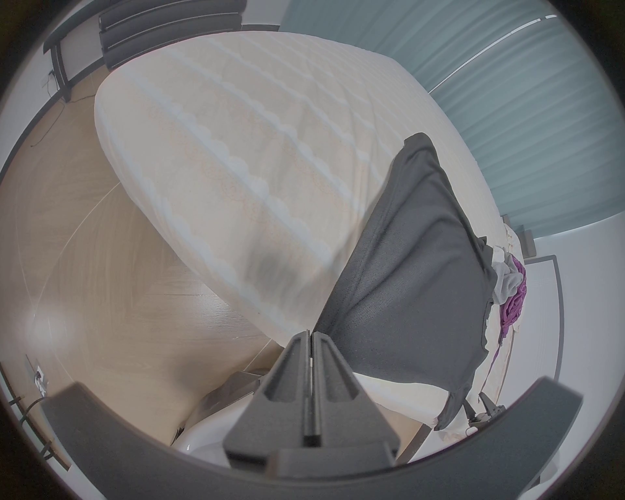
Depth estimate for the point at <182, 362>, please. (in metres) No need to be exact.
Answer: 0.38 metres.
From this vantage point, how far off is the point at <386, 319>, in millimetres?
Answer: 167 millimetres.
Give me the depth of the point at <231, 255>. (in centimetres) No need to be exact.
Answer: 13 centimetres.
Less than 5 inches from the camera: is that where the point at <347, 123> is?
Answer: No.
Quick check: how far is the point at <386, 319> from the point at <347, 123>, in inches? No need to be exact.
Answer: 11 inches.
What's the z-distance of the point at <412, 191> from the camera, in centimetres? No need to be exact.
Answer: 22 centimetres.
